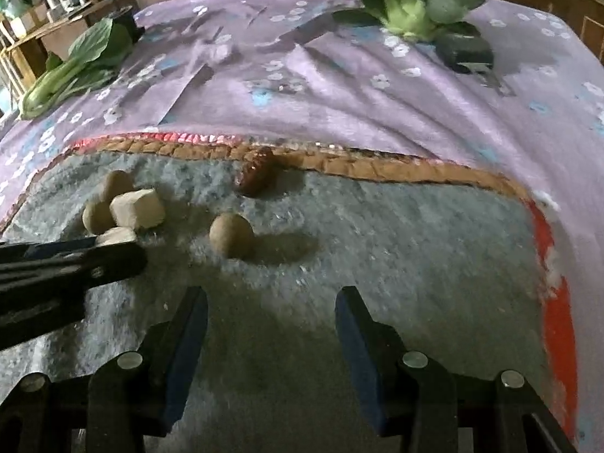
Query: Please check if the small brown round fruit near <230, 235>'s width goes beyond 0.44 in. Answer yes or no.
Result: yes
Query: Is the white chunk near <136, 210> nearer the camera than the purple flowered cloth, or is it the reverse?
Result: the white chunk
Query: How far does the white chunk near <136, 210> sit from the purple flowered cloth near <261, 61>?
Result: 8.7 in
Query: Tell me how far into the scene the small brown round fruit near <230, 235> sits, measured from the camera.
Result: 6.5 in
